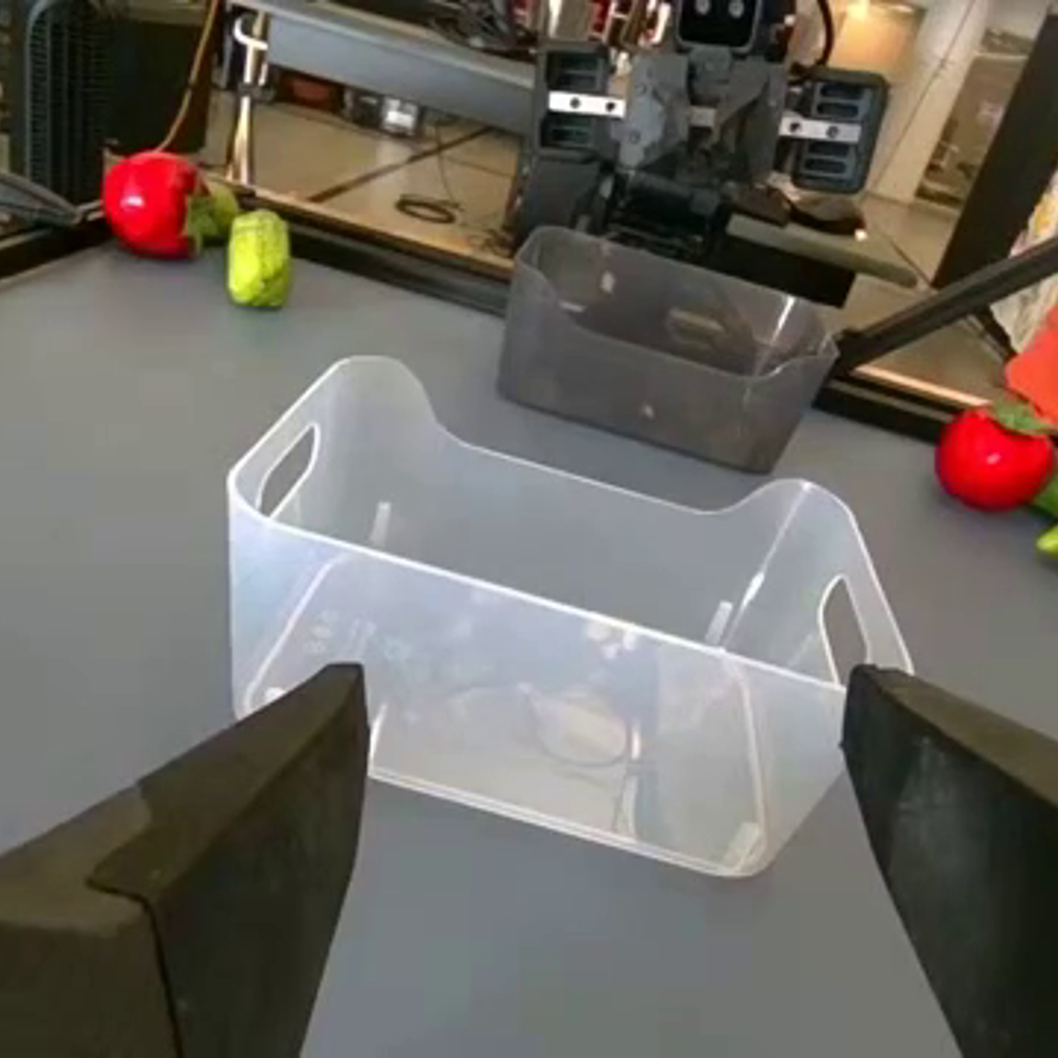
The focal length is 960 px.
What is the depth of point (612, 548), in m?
0.395
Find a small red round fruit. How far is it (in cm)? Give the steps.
Position in the image: (997, 459)
Edges: (939, 441), (1045, 485)
Apparent size = sqrt((1045 - 939)^2 + (485 - 441)^2) = 115 px
Real size: about 7.0 cm
Depth = focal length * real size / apparent size = 960 * 7.0 / 115 = 58.4 cm
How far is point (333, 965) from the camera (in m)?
0.241
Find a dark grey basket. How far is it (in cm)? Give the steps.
Position in the image: (639, 351)
Edges: (509, 305), (813, 396)
Apparent size = sqrt((813 - 509)^2 + (396 - 305)^2) = 317 px
Real size: about 18.2 cm
Depth = focal length * real size / apparent size = 960 * 18.2 / 317 = 55.1 cm
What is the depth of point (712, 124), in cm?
48.1
